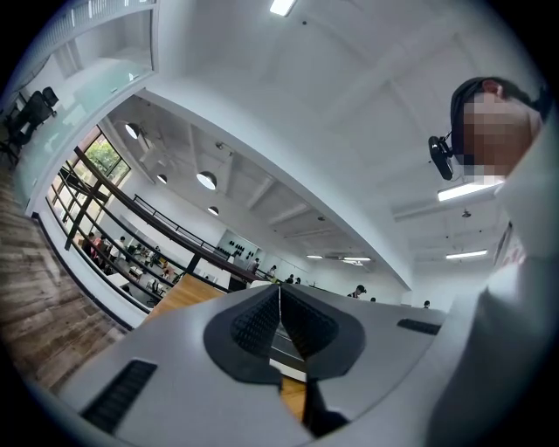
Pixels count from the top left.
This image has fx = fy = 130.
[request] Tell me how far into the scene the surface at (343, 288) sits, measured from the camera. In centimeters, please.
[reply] Around 507.8 cm.
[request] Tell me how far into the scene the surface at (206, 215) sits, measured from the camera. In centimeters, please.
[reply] Around 558.9 cm.
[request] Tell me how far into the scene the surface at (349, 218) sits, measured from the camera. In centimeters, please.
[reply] Around 186.5 cm.
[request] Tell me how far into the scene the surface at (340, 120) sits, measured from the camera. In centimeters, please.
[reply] Around 180.5 cm.
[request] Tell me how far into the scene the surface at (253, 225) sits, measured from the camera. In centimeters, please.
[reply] Around 600.0 cm.
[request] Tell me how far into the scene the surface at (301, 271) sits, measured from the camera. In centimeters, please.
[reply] Around 654.9 cm.
